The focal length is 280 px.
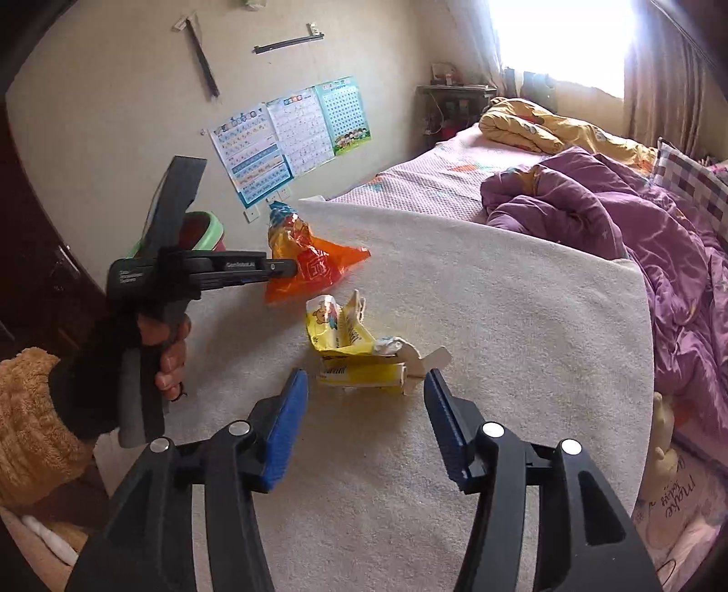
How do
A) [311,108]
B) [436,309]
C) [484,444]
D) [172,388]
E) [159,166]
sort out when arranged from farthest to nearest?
[311,108], [159,166], [436,309], [172,388], [484,444]

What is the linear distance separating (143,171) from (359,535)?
1.692m

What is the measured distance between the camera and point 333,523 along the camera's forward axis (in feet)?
0.498

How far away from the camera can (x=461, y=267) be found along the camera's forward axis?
27.9 centimetres

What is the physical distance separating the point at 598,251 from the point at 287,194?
1786mm

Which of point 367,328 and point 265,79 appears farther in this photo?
point 265,79

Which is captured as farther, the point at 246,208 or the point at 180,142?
the point at 246,208

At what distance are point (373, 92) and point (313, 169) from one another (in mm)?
878

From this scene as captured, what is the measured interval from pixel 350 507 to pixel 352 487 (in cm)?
1.5

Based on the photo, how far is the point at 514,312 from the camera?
0.760 ft

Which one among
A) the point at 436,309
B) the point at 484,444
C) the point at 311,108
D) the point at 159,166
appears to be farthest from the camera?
the point at 311,108

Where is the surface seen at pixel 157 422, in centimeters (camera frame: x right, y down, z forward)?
(-14.6, 8.2, 14.4)

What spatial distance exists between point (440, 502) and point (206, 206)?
1.733m

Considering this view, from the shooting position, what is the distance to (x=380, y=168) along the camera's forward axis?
225.8 centimetres

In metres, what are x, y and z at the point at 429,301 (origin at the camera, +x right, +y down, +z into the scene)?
(0.061, -0.004, 0.261)

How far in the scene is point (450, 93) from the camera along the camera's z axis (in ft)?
6.934

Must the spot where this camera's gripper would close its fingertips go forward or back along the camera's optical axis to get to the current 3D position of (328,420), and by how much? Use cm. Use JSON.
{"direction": "forward", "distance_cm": 7.8}

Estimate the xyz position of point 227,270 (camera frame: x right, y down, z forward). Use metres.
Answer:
(-0.089, -0.023, 0.165)

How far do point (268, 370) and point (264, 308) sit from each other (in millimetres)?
84

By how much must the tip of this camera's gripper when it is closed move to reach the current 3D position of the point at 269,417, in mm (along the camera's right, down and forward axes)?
(-33, 0, -46)

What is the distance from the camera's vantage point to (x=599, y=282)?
0.225 metres

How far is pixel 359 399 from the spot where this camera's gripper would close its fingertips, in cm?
9.2

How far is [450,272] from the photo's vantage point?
0.913 feet

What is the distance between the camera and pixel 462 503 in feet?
0.473

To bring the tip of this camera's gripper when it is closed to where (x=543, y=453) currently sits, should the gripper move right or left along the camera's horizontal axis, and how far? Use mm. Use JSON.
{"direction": "right", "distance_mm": 56}

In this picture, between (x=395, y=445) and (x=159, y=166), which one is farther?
(x=159, y=166)

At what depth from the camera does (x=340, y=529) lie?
148 millimetres
